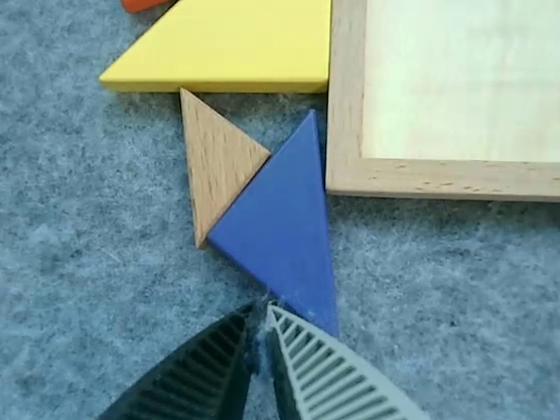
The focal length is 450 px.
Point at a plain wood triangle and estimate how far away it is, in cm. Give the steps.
Location: (220, 160)
Endpoints: (188, 169), (264, 161)
Size in the image = √((264 - 188)² + (169 - 161)²) = 76 px
Real size ≈ 2.2 cm
Distance = focal length × real size / size in the image = 450 × 2.2 / 76 = 13.0 cm
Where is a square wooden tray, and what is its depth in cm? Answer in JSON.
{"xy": [450, 177], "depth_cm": 12.3}
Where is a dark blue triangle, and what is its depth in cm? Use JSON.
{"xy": [280, 228], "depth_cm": 12.7}
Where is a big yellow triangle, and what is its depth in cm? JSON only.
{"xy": [239, 46], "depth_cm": 13.2}
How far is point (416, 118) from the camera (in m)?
0.131
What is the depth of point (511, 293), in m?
0.128
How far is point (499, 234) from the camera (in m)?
0.129
